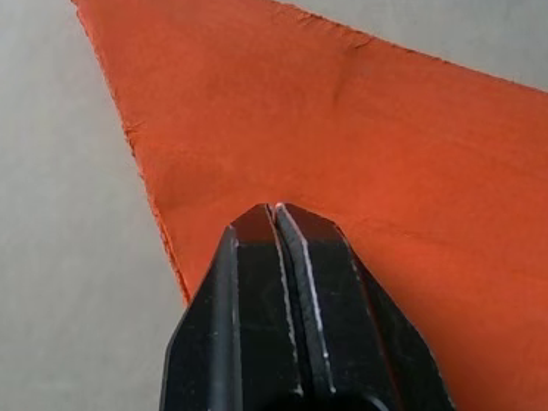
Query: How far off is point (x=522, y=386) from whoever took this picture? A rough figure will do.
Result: 89 mm
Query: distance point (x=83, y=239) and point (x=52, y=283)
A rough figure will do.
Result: 10 mm
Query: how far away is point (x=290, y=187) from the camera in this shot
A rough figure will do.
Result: 105 mm
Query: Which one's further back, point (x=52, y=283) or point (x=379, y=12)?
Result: point (x=379, y=12)
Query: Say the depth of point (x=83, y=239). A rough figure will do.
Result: 105 mm
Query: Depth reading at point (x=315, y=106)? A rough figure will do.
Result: 113 mm
